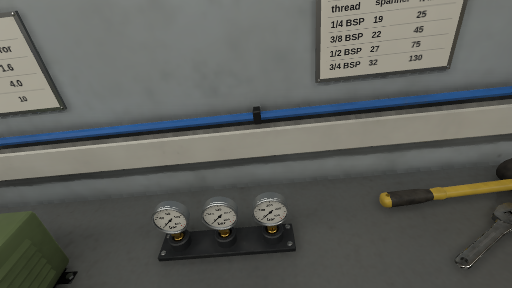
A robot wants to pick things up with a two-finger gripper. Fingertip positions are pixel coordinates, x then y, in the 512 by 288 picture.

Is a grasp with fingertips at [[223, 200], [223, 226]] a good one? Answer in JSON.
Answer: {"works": true}

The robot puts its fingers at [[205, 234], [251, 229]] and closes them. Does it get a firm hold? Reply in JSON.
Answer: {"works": false, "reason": "misses"}

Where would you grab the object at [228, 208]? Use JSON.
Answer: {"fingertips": [[199, 214], [241, 212]]}

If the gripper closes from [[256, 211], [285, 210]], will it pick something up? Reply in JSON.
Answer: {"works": false, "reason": "too_narrow"}

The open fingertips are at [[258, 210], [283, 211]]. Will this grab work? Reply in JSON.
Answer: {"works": false, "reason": "too_narrow"}

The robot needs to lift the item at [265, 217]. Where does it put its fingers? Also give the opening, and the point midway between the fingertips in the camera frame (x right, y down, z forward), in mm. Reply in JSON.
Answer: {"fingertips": [[249, 210], [292, 211]], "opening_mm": 75, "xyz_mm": [26, 118, 481]}

